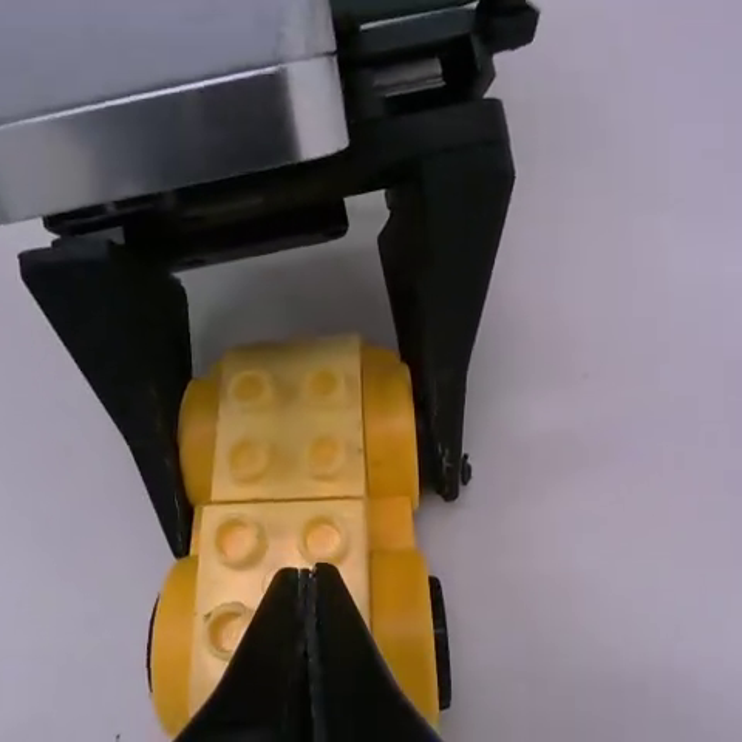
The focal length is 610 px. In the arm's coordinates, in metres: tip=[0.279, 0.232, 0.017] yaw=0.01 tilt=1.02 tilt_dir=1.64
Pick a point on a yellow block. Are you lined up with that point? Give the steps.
Yellow block: at (249, 540)
Spot straight below the gripper: (336, 653)
Gap right in the picture ≈ -0.013 m
Gap up in the picture ≈ 0.015 m
Picture right, in the arm's axes = (cos(yaw), sin(yaw)) = (cos(0.01), sin(0.01)) = (1.000, 0.010)
Picture up, in the arm's axes = (-sin(yaw), cos(yaw)) = (-0.010, 1.000)
Move = gap right × picture right + gap up × picture up = -0.013 × (1.000, 0.010) + 0.015 × (-0.010, 1.000) = (-0.013, 0.015) m
Goal = tip + move = (0.279, 0.232) + (-0.013, 0.015) = (0.266, 0.247) m
Length of the move = √((-0.013)² + 0.015²) = 0.01985 m
Lined up (within 0.02 m)? 0.01985 < 0.02, so yes
